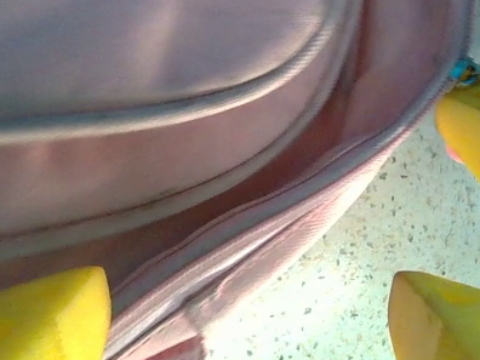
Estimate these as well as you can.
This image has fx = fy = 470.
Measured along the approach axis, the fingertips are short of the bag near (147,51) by 31 millimeters.
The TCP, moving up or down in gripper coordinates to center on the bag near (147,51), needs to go 40 millimeters up.
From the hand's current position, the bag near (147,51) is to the left.
